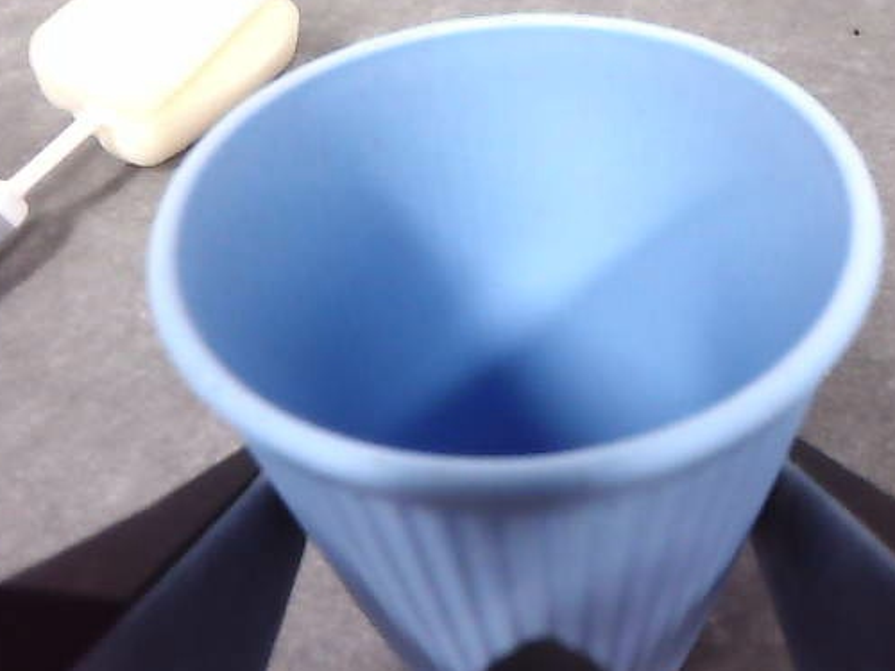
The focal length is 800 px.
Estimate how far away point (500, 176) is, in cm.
12.2
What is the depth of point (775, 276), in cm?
9.7
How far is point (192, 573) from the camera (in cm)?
8.8
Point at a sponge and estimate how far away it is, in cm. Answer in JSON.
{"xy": [169, 40], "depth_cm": 25.1}
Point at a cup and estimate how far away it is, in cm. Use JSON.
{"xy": [518, 263], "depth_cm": 13.1}
